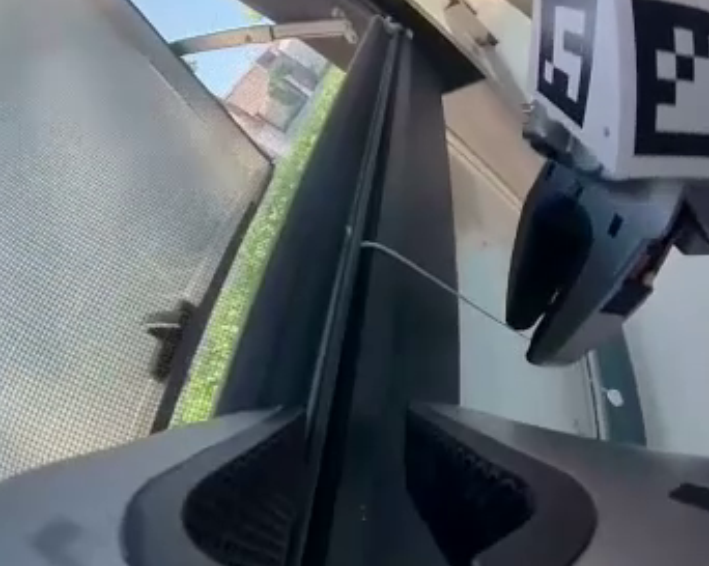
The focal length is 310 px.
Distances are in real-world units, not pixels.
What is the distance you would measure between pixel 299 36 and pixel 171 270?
16.40 inches

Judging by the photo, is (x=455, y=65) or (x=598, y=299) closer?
(x=598, y=299)

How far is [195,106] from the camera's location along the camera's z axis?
1.610ft

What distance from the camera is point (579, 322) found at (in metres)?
0.135

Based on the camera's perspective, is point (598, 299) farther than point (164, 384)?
No

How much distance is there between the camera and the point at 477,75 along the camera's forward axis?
1.426 feet

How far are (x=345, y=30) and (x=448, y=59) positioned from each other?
0.559 feet

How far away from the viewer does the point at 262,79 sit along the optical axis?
18.93 inches

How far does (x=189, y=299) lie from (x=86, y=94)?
35.4 cm

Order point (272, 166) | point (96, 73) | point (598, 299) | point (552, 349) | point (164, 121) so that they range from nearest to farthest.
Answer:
point (598, 299)
point (552, 349)
point (96, 73)
point (164, 121)
point (272, 166)

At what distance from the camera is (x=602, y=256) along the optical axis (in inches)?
4.79

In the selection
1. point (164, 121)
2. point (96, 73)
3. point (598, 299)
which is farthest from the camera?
point (164, 121)

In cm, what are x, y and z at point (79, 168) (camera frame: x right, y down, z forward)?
(-37.8, -14.9, 33.0)

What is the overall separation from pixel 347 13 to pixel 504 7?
2.617m

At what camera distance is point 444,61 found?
0.415m

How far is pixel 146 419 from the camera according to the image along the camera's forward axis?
35.8 centimetres

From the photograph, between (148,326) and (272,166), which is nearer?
(148,326)

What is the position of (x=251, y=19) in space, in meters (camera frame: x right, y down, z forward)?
(-0.165, -0.415, 0.385)

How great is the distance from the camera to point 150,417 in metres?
0.362

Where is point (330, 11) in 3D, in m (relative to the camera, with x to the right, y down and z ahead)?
(-0.035, -0.391, 0.357)

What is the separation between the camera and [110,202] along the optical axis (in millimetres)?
369

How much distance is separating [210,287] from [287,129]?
335 mm

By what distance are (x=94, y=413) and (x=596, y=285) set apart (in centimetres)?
49.8
